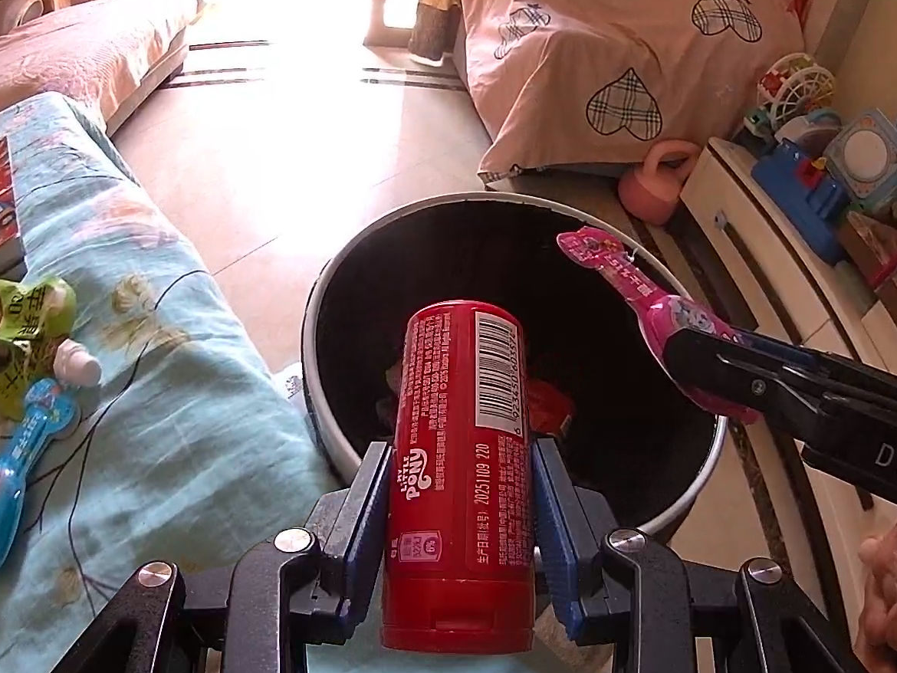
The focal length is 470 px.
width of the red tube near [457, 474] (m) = 0.031
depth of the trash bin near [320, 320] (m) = 0.196
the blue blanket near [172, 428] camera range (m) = 0.168
